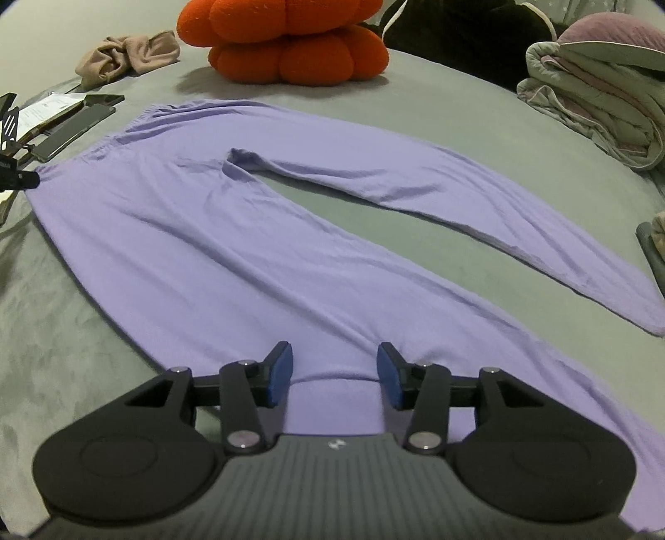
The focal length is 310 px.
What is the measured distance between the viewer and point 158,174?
26.0 centimetres

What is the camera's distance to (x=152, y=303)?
0.575 feet

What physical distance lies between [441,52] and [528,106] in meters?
0.364

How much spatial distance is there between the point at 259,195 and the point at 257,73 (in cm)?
36.0

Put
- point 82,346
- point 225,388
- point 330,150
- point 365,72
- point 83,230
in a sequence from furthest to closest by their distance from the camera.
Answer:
1. point 365,72
2. point 330,150
3. point 83,230
4. point 82,346
5. point 225,388

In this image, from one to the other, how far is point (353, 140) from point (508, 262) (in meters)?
0.213

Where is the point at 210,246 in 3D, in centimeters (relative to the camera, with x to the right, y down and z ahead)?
(-8.8, -2.0, 20.7)

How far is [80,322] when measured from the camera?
159mm

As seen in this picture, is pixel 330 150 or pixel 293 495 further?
pixel 330 150

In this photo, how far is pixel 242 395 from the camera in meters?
0.077

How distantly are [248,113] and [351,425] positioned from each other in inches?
14.95

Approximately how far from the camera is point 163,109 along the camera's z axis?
0.346 meters

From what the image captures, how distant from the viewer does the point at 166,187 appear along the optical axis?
24.8 centimetres

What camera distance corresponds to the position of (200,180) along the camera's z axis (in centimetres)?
25.5

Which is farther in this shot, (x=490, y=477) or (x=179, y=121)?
(x=179, y=121)

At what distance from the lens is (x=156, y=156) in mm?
283

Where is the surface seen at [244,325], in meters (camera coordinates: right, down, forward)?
(-0.053, 0.029, 0.173)

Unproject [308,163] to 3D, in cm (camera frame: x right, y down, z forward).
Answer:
(-2.5, -10.7, 28.1)

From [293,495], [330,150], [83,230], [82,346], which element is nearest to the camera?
[293,495]

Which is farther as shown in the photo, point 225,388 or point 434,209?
point 434,209

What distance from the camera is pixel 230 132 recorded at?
322 millimetres

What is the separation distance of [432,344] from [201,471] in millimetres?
154

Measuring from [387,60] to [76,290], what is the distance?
0.619m
